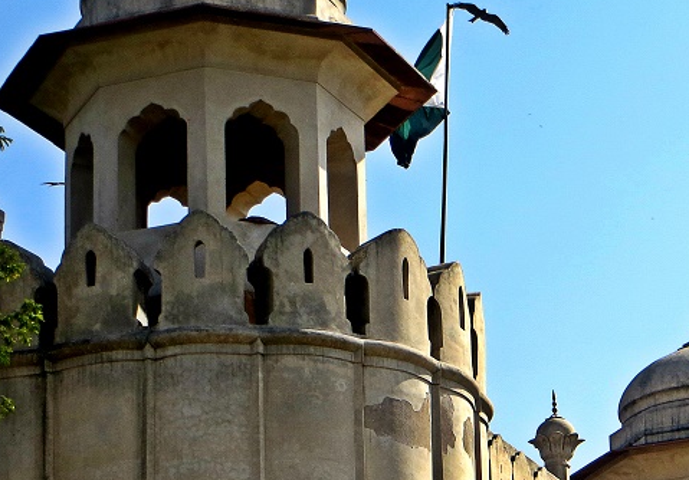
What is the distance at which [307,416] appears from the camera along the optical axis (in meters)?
28.4

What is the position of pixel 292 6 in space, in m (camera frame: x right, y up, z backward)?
(-0.48, 2.15, -30.33)

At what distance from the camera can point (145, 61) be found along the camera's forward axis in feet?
99.2

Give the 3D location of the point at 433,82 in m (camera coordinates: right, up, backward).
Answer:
(0.90, 1.59, -33.32)

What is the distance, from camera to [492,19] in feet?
111

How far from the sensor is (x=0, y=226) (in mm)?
29247

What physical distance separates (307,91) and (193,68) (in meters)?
1.08

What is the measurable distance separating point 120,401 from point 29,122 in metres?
4.08

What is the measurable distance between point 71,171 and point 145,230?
143 centimetres

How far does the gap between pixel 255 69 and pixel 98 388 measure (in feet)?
11.8

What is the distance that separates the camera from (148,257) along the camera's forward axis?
29703 mm

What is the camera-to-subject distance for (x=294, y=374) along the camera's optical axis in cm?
2855

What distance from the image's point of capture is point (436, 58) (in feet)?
110

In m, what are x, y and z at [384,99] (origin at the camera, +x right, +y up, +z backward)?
(0.38, 1.33, -31.32)

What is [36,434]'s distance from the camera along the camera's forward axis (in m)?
28.5

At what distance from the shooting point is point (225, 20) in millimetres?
29804

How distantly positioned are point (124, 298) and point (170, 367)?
2.66 feet

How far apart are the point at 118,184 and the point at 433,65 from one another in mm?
4538
